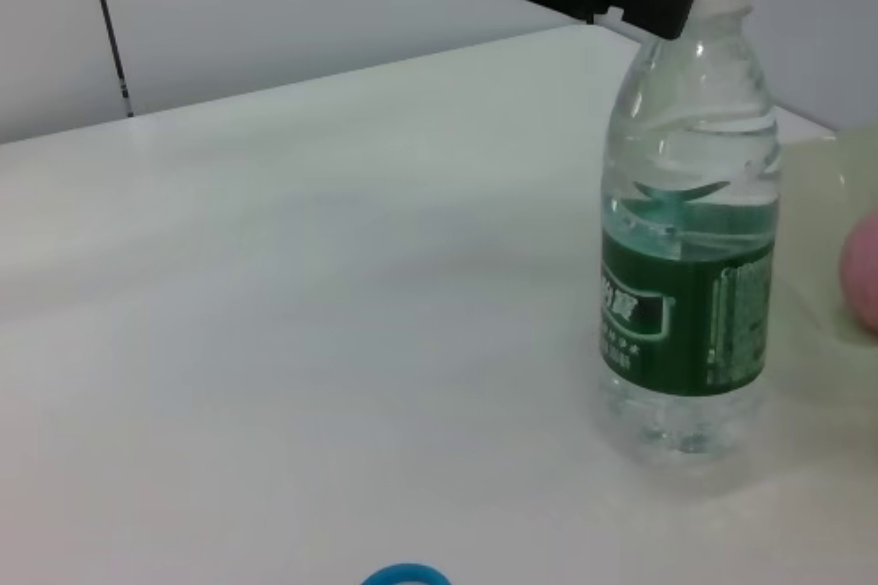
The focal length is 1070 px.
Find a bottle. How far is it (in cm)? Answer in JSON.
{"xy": [692, 160], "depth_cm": 35.3}
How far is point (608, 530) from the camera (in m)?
0.39
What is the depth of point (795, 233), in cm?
52.4
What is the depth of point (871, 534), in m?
0.37
